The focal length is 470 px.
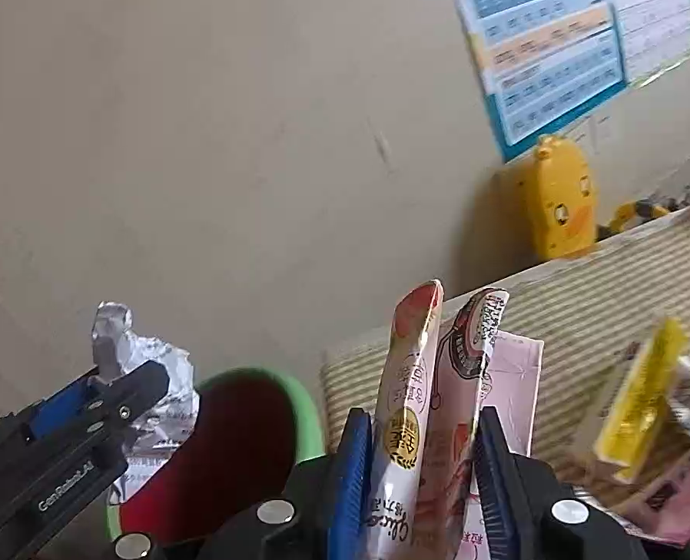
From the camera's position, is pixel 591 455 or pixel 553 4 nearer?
pixel 591 455

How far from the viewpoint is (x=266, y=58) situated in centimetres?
50.2

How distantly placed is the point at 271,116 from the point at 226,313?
255mm

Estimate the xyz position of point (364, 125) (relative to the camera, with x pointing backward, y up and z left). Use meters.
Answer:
(-0.595, 0.202, -0.021)

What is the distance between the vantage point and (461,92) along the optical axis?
0.639 meters

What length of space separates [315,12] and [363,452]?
0.540 meters

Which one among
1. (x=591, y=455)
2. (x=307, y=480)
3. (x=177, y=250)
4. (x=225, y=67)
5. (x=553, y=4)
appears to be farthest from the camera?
(x=553, y=4)

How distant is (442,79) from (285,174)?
26.1 centimetres

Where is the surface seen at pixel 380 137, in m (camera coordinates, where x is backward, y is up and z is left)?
(-0.612, 0.191, -0.044)

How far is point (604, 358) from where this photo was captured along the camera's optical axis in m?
0.331

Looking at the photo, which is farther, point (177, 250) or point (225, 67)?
point (177, 250)

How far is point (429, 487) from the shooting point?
10.2 cm

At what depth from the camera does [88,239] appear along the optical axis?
489 millimetres

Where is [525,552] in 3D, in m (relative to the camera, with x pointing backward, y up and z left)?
(-0.062, -0.044, -0.028)

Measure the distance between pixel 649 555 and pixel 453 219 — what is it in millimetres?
693

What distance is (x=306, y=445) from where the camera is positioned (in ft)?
1.143

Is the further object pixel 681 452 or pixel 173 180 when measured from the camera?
pixel 173 180

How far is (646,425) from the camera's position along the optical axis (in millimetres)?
242

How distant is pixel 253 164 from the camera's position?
0.552 m

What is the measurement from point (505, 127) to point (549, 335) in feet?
1.469

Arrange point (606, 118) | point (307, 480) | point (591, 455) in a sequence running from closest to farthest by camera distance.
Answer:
point (307, 480)
point (591, 455)
point (606, 118)

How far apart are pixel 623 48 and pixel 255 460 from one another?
38.34 inches

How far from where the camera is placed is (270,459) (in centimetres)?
51.5
